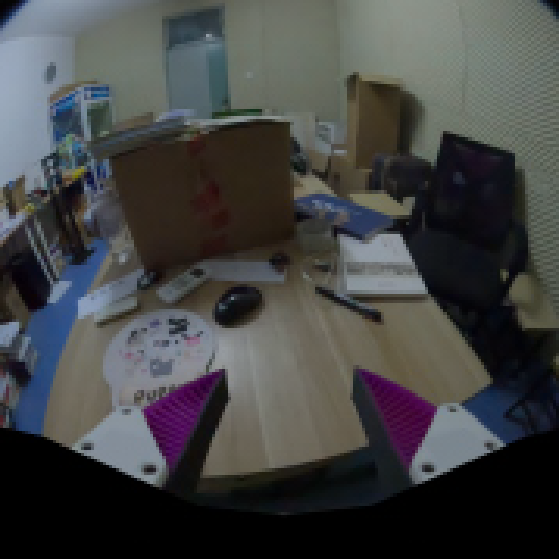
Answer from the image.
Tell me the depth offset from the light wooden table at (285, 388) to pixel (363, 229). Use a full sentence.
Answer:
Pixel (363, 229) is more remote from the camera than the light wooden table at (285, 388) by 30.7 cm.
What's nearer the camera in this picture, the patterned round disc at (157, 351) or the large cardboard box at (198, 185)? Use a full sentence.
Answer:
Of the two, the patterned round disc at (157, 351) and the large cardboard box at (198, 185), the one nearest the camera is the patterned round disc.
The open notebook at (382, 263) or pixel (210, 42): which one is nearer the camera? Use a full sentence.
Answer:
The nearer to the camera, of the open notebook at (382, 263) and pixel (210, 42), is the open notebook at (382, 263).
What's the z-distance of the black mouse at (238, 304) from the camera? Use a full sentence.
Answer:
The distance between the lens and the black mouse at (238, 304) is 50.5 cm.
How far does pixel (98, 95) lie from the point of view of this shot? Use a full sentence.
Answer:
Along the camera's viewing axis, pixel (98, 95) is 240.2 cm out.
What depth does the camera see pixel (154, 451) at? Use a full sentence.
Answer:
Relative to the camera, pixel (154, 451) sits at a depth of 7.3 cm.
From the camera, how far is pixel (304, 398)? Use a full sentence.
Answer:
From the lens, pixel (304, 398) is about 37.0 cm away.
